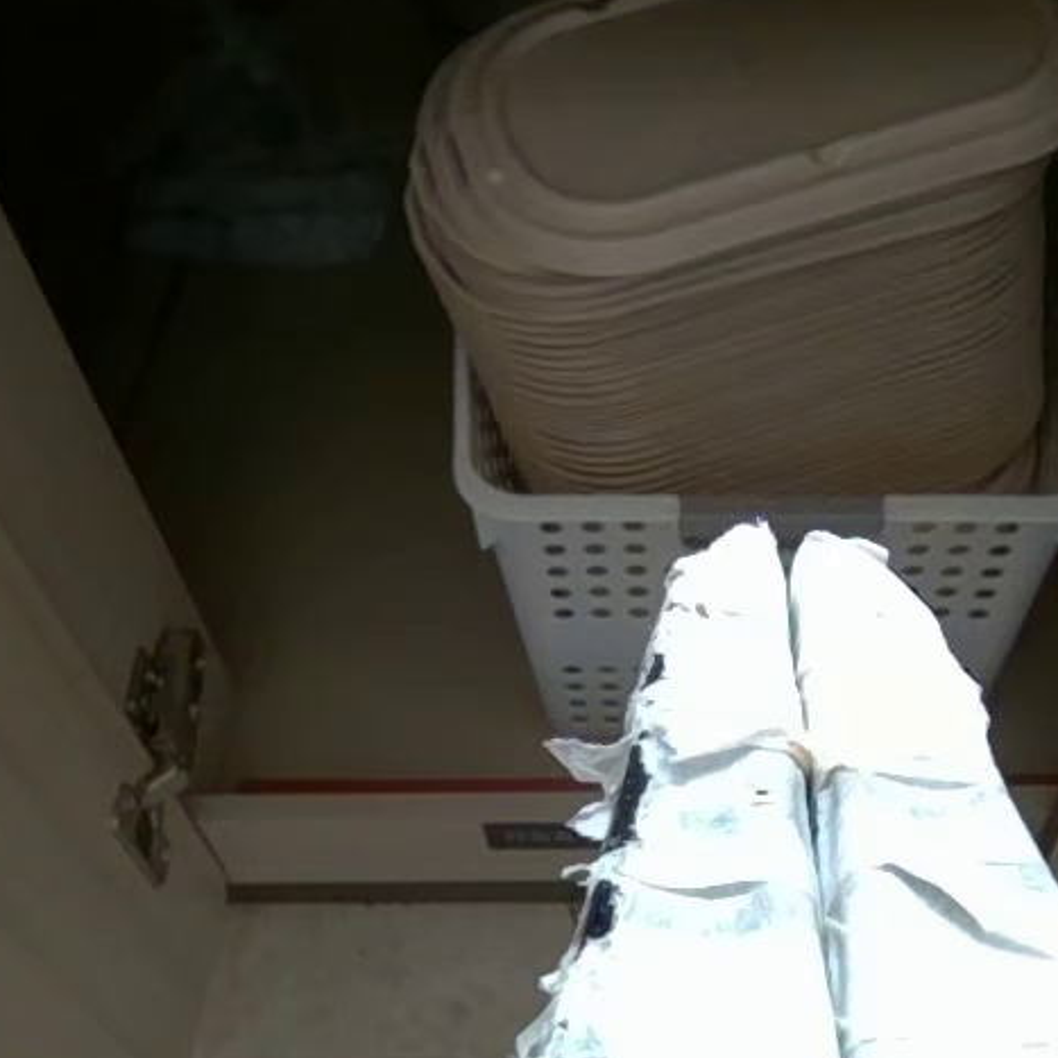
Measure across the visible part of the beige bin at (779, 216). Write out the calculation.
Physical size ≈ 23.1 cm
Edges: (411, 216), (1043, 216)
Size in pixels = 1043 − 411 = 632 px
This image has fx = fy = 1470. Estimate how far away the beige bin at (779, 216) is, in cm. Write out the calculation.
Depth = focal length × physical size / size in pixels = 1470 × 23.1 / 632 = 53.7 cm
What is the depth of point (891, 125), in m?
0.491
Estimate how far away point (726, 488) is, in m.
0.601
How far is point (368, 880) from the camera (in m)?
0.766
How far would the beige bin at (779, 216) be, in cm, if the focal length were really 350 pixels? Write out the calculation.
Depth = focal length × physical size / size in pixels = 350 × 23.1 / 632 = 12.8 cm
